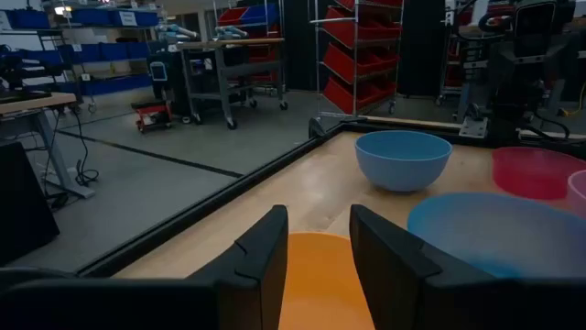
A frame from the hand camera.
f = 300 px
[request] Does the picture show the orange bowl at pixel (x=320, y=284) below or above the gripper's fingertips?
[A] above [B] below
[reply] B
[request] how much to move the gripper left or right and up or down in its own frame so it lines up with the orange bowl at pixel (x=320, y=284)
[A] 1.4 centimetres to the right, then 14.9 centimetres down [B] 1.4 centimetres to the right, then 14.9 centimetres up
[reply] A
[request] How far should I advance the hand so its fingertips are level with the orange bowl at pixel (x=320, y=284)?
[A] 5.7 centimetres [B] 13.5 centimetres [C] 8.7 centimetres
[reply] B
